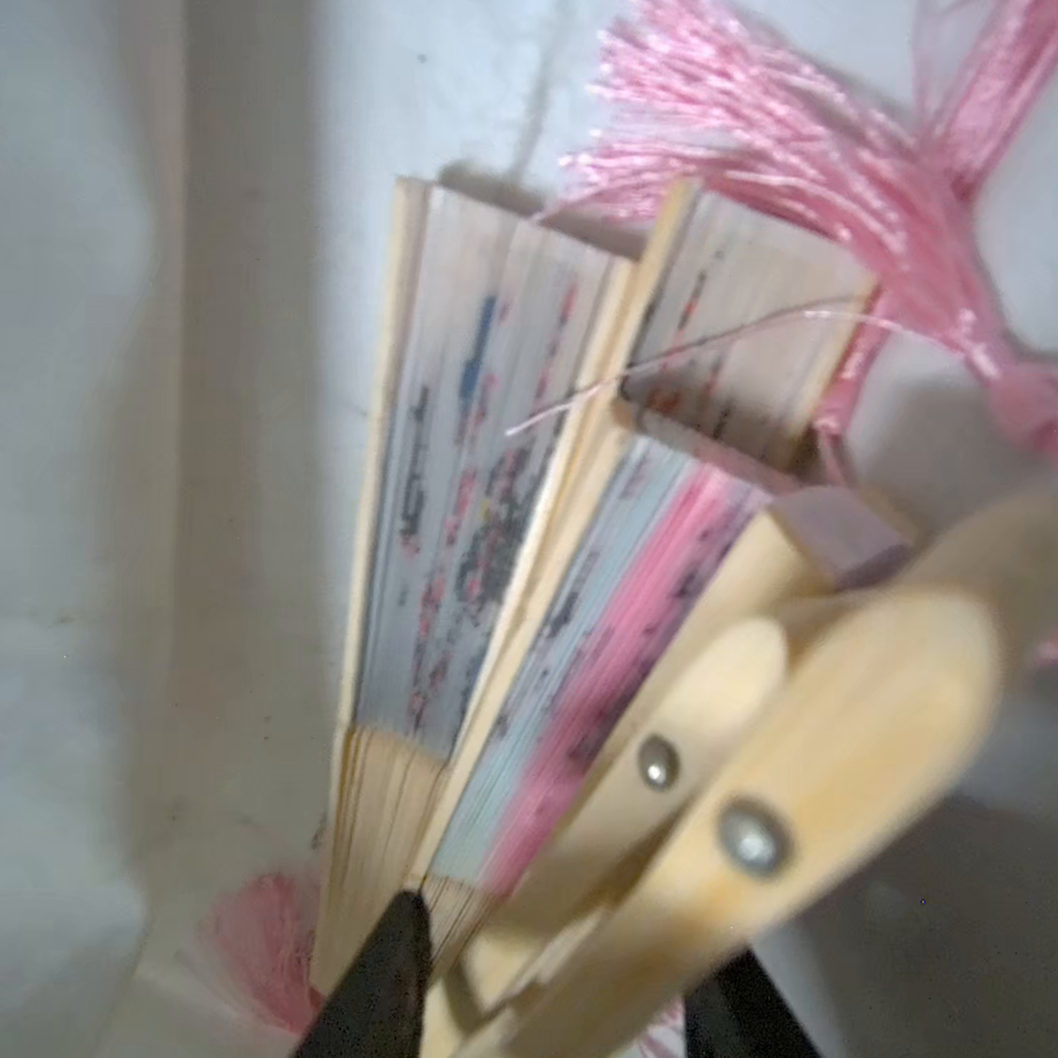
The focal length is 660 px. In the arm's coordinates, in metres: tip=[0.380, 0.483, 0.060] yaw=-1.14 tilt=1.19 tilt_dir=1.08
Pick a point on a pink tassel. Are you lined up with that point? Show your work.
Pink tassel: at (815, 166)
Where the gripper would land, going straight down: (565, 933)
Error right in the image ≈ 0.058 m
Error up in the image ≈ 0.080 m
Image right, in the arm's axes = (cos(yaw), sin(yaw)) = (cos(-1.14), sin(-1.14)) = (0.418, -0.909)
Image up, in the arm's axes = (-sin(yaw), cos(yaw)) = (0.909, 0.418)
Move = error right · image right + error up · image up = 0.058 · (0.418, -0.909) + 0.080 · (0.909, 0.418) = (0.097, -0.019) m
Goal = tip + move = (0.380, 0.483) + (0.097, -0.019) = (0.477, 0.464) m
Length of the move = √(0.097² + (-0.019)²) = 0.099 m
Lined up (within 0.02 m)? 0.099 ≥ 0.02, so no
